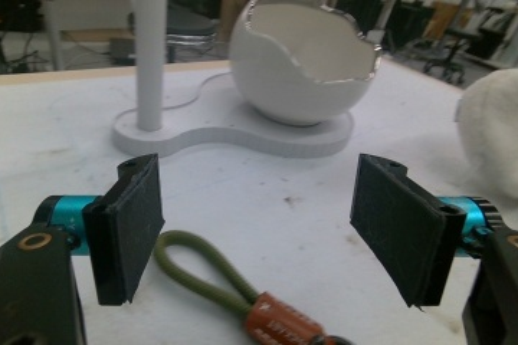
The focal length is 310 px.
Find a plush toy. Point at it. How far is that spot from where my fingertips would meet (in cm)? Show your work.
Where the fingertips would meet: pixel (257, 193), depth ≈ 11.4 cm
Plush toy: pixel (495, 111), depth ≈ 27.1 cm
Forward = object depth − fingertip depth = 27.1 − 11.4 = 15.7 cm
Right of the fingertips ≈ 22.3 cm
Down from the fingertips ≈ -6.1 cm
Total distance = √(forward² + right² + down²) = √(15.7² + 22.3² + (-6.1)²) = 27.9 cm
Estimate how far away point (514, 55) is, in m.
3.314
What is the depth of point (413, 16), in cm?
337.2
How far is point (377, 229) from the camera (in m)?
0.096
